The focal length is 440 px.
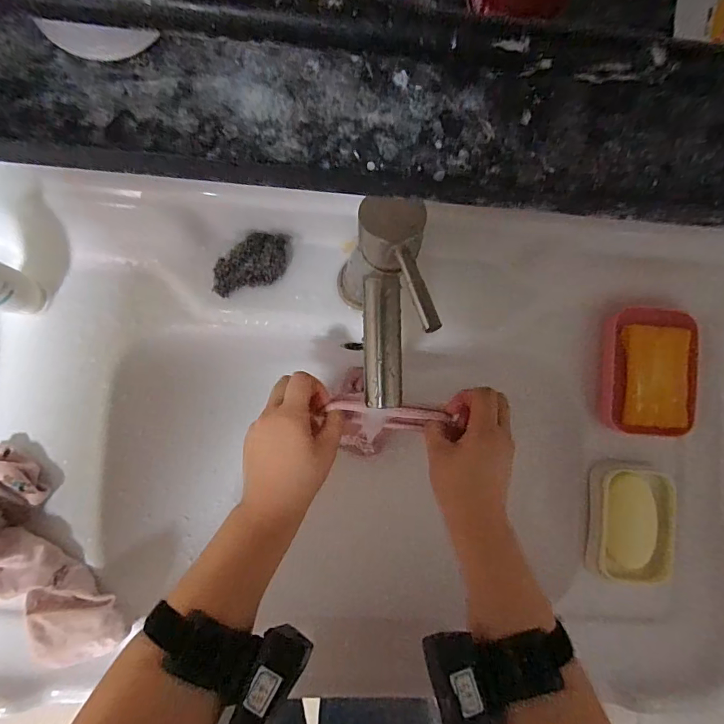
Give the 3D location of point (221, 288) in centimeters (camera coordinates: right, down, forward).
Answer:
(-13.5, -7.0, 42.0)

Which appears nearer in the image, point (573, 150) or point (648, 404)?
point (573, 150)

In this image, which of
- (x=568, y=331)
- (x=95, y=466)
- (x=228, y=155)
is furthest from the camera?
(x=568, y=331)

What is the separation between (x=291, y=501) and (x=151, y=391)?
22.5 cm

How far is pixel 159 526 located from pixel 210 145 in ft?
1.485

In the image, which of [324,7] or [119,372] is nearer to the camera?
[324,7]

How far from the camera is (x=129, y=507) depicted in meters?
0.454

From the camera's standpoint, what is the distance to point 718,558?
461 mm

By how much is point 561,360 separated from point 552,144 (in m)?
0.363

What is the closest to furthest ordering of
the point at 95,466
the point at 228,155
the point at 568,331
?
the point at 228,155
the point at 95,466
the point at 568,331

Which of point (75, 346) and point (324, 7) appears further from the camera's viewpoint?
point (75, 346)

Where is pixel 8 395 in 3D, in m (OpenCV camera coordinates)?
(-0.342, 0.032, 0.420)

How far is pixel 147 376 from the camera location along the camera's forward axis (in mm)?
456

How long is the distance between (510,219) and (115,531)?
511mm

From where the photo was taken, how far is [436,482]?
0.377 metres

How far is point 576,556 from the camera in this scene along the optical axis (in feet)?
1.551

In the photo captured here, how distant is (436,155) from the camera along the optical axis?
149 mm

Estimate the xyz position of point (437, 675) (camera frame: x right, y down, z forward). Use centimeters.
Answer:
(5.5, 22.5, 31.9)

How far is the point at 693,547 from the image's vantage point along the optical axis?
1.566ft

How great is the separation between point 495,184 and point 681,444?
0.463m

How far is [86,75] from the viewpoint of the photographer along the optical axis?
139mm

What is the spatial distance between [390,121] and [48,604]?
0.489 m

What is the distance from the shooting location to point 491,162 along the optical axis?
152 millimetres
